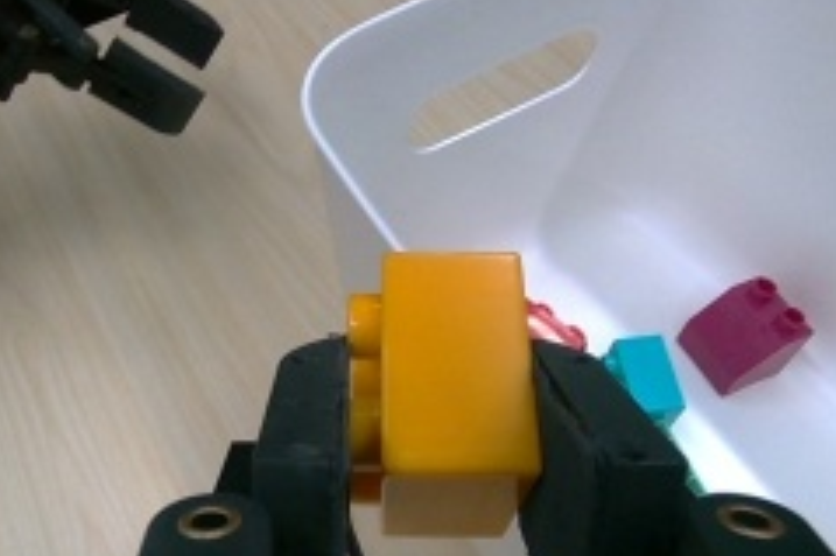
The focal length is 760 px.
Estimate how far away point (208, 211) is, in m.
0.391
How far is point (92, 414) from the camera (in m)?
0.333
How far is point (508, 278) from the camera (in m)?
0.107
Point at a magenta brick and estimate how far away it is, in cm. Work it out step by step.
Pixel: (746, 333)
Endpoints: (704, 369), (786, 304)
Apparent size = sqrt((786 - 704)**2 + (369 - 304)**2) = 105 px
True size ~ 3.9 cm
Depth = focal length * true size / apparent size = 760 * 3.9 / 105 = 28.2 cm
